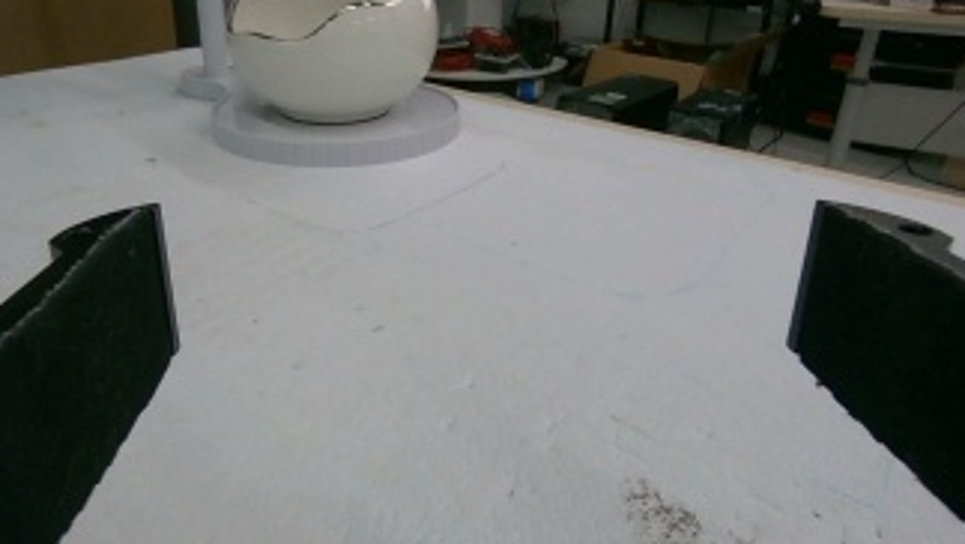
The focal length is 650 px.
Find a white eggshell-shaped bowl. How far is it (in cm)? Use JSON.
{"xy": [336, 31], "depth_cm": 35.9}
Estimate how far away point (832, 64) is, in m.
2.330
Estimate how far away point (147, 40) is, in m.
2.038
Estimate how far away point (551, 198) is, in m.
0.336
